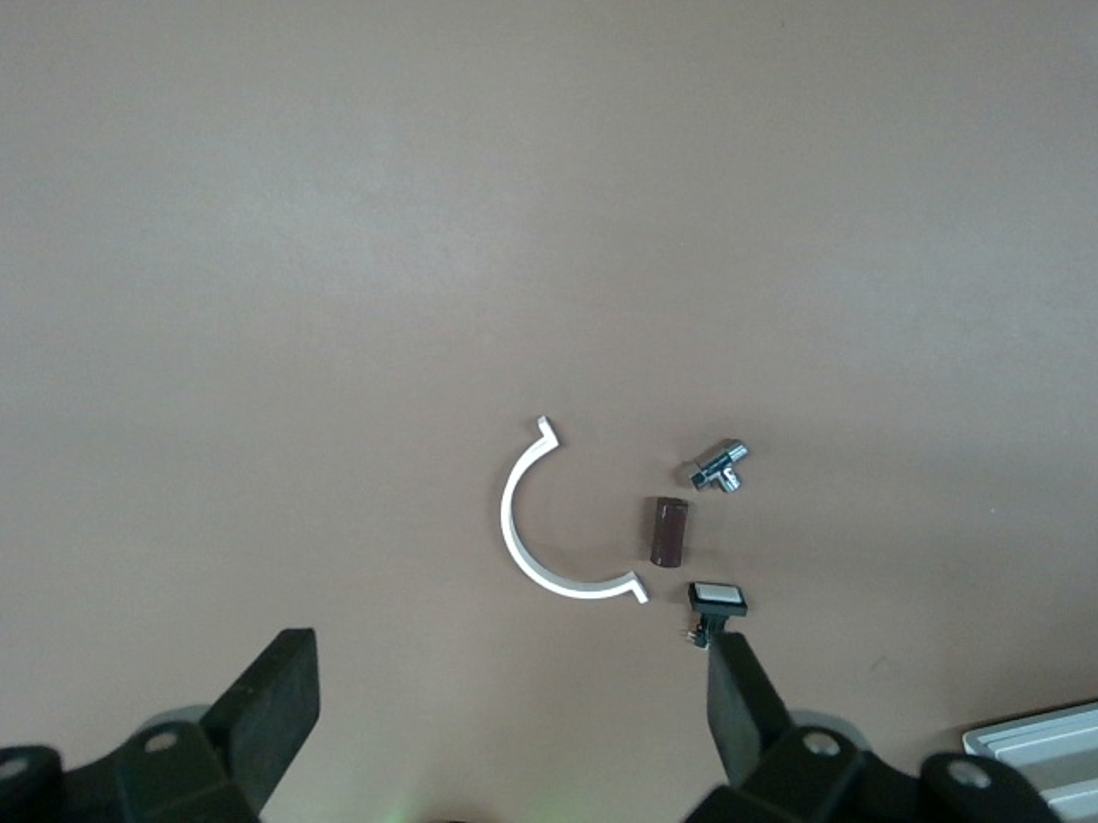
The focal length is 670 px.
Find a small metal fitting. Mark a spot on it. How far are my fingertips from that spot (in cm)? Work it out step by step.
Where the fingertips would meet: at (512, 670), depth ≈ 16.4 cm
Small metal fitting: at (717, 462), depth ≈ 61.2 cm
Ahead = object depth − fingertip depth = 61.2 − 16.4 = 44.8 cm
Right of the fingertips ≈ 16.1 cm
Down from the fingertips ≈ -2.2 cm
Total distance = √(ahead² + right² + down²) = √(44.8² + 16.1² + (-2.2)²) = 47.7 cm
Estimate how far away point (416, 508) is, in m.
0.644
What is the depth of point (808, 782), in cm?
9.6
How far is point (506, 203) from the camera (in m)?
0.596
